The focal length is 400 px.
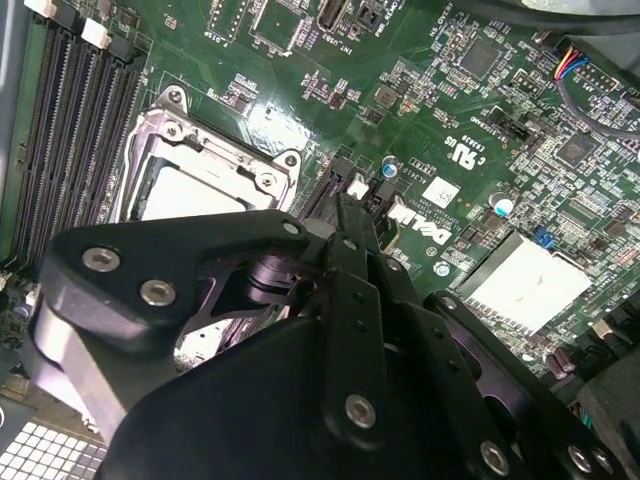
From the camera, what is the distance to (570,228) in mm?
186

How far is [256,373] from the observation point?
0.07m

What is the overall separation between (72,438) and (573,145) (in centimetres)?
31.3

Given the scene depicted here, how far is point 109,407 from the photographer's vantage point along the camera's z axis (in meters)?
0.06

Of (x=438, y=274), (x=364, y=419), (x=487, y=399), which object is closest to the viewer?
(x=364, y=419)

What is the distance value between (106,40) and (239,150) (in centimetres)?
6.3

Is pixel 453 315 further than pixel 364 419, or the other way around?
pixel 453 315

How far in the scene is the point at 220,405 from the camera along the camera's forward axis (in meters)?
0.06

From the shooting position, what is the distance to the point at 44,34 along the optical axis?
15.7 centimetres

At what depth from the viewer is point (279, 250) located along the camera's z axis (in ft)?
0.37

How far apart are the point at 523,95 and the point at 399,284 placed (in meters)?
0.10

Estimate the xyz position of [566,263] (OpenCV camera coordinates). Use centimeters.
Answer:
(11.8, 1.3, 18.7)

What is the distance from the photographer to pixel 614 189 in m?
0.17

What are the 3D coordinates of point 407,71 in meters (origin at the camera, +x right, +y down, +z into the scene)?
(0.035, -0.066, 0.157)

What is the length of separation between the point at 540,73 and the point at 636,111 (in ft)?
0.14

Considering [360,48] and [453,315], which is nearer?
[453,315]

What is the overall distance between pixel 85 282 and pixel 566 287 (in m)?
0.20

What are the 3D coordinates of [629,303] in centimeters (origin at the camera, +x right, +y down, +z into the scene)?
(16.0, 3.4, 20.1)

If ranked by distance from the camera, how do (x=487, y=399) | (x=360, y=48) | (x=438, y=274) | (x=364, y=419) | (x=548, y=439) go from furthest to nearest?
(x=438, y=274) > (x=360, y=48) > (x=487, y=399) > (x=548, y=439) > (x=364, y=419)

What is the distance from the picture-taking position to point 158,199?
0.611ft

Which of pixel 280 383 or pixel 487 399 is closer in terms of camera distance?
pixel 280 383

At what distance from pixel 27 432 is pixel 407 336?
0.818ft

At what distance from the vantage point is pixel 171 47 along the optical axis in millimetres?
159
